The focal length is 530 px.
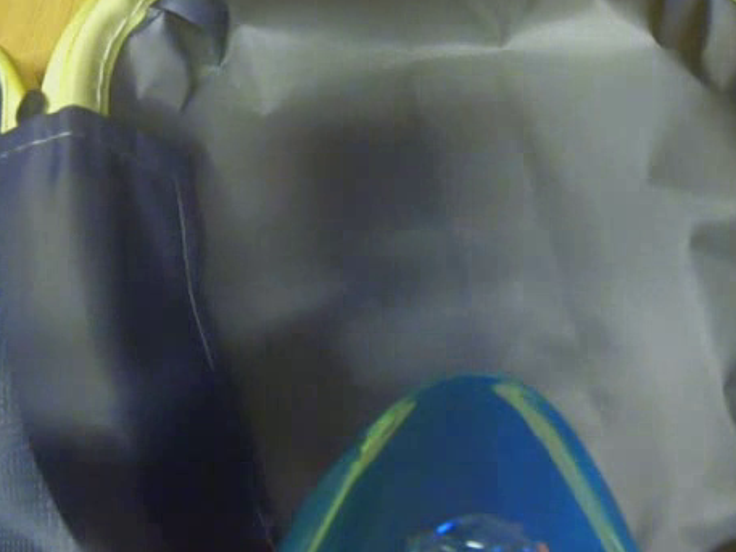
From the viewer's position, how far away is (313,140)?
0.173 m

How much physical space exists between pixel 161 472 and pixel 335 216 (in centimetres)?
10.7

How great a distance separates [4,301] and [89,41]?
79 mm

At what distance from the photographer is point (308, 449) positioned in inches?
6.02

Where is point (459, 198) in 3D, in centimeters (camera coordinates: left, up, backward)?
(-3.2, 3.1, -17.7)

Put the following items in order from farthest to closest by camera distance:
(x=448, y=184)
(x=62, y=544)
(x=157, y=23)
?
(x=448, y=184) → (x=157, y=23) → (x=62, y=544)

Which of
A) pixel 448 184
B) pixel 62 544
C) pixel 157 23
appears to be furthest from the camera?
pixel 448 184

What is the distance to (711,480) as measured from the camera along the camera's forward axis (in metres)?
0.150

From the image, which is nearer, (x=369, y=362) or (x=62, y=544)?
(x=62, y=544)

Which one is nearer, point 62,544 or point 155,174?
point 62,544

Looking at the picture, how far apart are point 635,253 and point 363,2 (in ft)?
0.457

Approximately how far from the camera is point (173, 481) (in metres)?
0.108

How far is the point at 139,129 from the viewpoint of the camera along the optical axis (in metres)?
0.136

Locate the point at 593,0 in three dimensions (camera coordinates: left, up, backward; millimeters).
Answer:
(-74, 113, -145)

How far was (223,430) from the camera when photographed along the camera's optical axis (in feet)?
0.450

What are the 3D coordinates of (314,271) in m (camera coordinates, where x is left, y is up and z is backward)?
(0.018, 0.002, -0.170)

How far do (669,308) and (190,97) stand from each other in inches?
7.38

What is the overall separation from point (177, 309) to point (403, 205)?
0.085 metres

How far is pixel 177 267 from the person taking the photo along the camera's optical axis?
0.144 m

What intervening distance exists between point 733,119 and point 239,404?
19.9 centimetres

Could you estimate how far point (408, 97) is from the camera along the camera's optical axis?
0.572 feet

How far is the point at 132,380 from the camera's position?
0.108 meters

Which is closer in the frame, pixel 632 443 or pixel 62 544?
pixel 62 544
